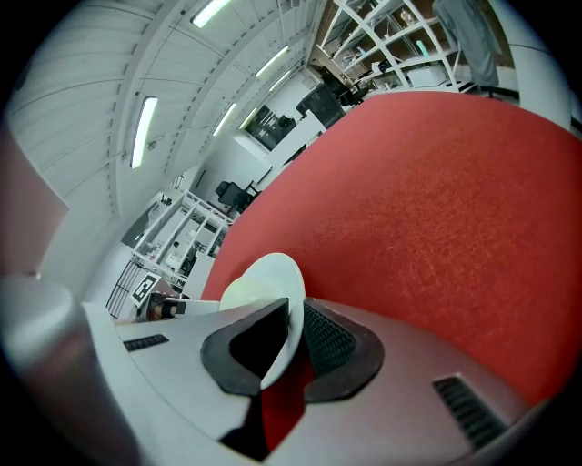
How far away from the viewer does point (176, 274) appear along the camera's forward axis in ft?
5.96

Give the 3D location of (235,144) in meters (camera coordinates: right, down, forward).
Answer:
(-2.289, -3.372, 4.433)

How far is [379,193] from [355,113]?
1.141 feet

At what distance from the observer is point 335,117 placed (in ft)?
4.76

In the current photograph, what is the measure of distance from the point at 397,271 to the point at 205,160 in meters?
6.52

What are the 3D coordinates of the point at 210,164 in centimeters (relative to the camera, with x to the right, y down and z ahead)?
(-343.4, -278.0, 469.3)

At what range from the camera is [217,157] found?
4593 millimetres

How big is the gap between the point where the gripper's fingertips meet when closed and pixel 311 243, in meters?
0.07

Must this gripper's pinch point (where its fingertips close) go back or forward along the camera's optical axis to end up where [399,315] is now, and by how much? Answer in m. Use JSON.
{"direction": "back", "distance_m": 0.046}

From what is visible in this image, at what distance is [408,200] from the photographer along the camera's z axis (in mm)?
90

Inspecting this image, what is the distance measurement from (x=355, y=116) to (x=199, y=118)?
4449 mm

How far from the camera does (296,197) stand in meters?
0.25

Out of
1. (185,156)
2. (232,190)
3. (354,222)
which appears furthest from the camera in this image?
(185,156)

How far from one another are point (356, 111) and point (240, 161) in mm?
5677

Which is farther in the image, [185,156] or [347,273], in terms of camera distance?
[185,156]

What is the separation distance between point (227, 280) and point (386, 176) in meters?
0.35

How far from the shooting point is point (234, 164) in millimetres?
4858

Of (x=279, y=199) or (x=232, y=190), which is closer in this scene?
(x=279, y=199)

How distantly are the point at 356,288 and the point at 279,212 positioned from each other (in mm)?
213

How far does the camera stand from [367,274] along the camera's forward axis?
90 mm

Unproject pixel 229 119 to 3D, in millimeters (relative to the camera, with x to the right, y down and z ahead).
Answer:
(-2449, -4226, 3956)

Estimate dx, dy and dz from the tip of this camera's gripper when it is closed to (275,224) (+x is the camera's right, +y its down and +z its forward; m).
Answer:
(-0.029, -0.069, 0.146)

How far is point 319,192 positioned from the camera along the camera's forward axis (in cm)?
19.9

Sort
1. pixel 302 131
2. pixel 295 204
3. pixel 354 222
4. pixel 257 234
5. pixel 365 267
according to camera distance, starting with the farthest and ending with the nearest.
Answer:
pixel 302 131, pixel 257 234, pixel 295 204, pixel 354 222, pixel 365 267

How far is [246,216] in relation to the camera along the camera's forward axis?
48.6cm

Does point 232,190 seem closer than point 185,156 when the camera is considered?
Yes

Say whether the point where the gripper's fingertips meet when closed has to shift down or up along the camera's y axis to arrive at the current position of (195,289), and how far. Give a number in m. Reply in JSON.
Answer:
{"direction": "down", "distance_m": 0.204}
